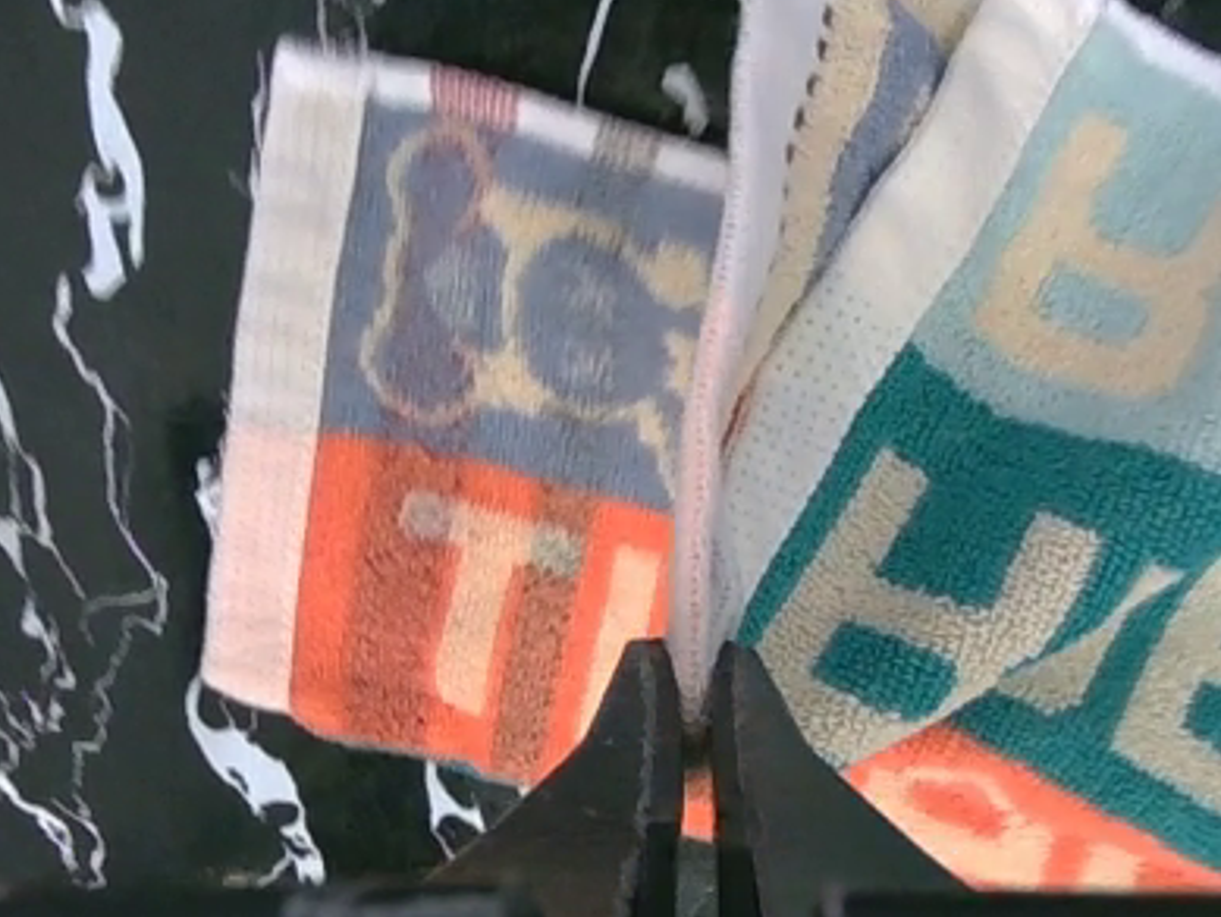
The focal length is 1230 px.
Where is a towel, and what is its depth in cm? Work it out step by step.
Position in the image: (472, 296)
Endpoints: (414, 751), (503, 85)
Span in pixels = sqrt((503 - 414)**2 + (751 - 85)**2) = 672 px
Real span ~ 12.4 cm
Depth = focal length * real span / span in pixels = 1230 * 12.4 / 672 = 22.7 cm
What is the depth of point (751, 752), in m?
0.106
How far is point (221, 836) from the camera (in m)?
0.275
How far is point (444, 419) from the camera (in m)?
0.223
